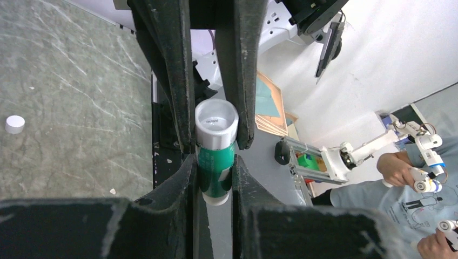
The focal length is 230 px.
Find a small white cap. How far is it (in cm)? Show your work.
Position in the image: (14, 121)
Edges: (15, 115), (15, 133)
Apparent span = 133 − 115 = 18 px
True span ≈ 2.6 cm
Depth = focal length × true span ÷ apparent span = 230 × 2.6 ÷ 18 = 33.2 cm
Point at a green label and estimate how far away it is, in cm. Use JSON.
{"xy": [215, 160], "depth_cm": 11.0}
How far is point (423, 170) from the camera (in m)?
0.78
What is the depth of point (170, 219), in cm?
5.1
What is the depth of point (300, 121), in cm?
179.4
